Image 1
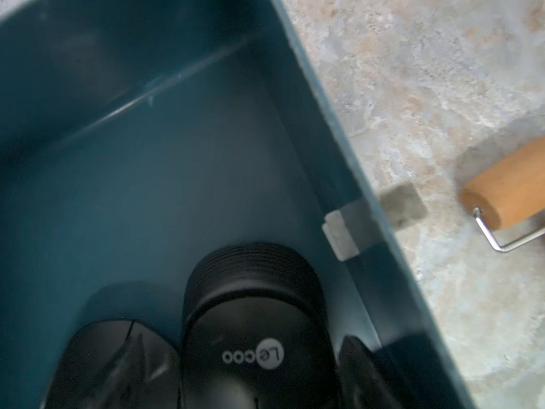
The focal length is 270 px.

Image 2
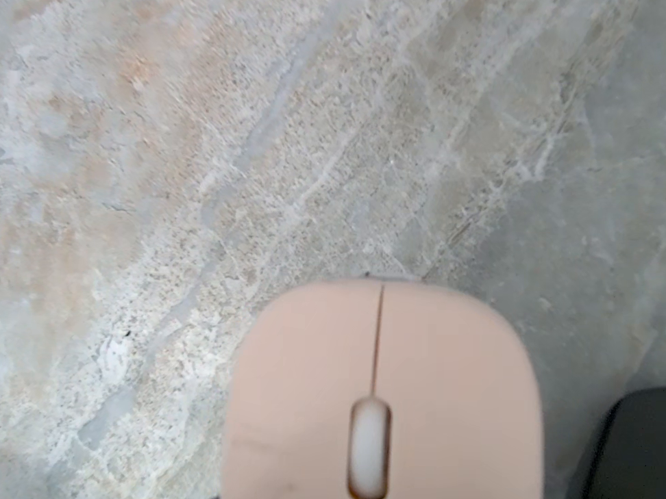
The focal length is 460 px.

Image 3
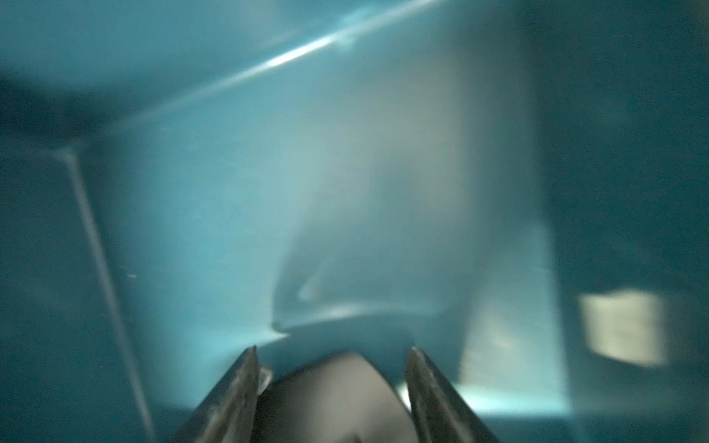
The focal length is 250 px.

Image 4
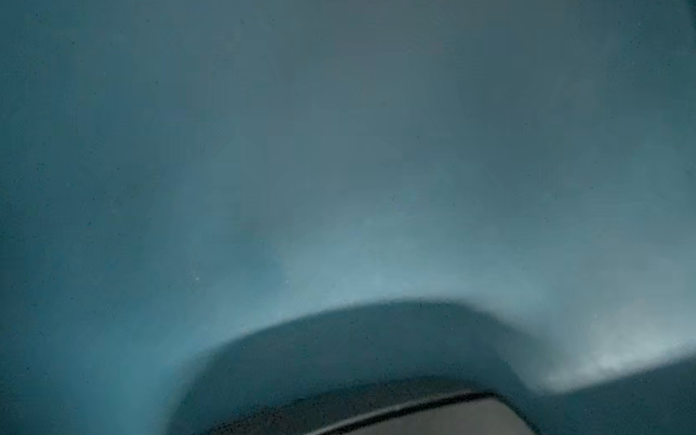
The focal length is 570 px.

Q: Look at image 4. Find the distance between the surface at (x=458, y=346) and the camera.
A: 12.2 cm.
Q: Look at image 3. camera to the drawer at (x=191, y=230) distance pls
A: 11.3 cm.
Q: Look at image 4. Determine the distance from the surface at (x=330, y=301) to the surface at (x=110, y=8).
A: 7.3 cm.
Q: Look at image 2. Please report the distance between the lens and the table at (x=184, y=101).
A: 16.8 cm.
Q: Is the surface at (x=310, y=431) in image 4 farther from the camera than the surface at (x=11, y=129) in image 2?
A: No.
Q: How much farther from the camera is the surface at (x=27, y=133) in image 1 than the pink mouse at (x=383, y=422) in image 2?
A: 4.6 cm.
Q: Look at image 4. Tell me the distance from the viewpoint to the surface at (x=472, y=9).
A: 10.7 cm.
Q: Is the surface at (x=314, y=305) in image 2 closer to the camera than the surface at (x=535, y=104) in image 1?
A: Yes.
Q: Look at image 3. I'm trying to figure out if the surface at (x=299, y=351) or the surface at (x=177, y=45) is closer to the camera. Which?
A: The surface at (x=177, y=45).
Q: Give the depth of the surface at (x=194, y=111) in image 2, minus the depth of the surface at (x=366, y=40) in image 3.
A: 7.3 cm.
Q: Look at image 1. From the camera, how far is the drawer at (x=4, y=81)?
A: 9.4 cm.
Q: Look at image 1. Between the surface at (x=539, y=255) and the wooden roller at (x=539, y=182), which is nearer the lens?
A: The wooden roller at (x=539, y=182).
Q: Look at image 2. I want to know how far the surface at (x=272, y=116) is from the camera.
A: 15.6 cm.
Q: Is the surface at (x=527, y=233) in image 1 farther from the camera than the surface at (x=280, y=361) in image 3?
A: Yes.
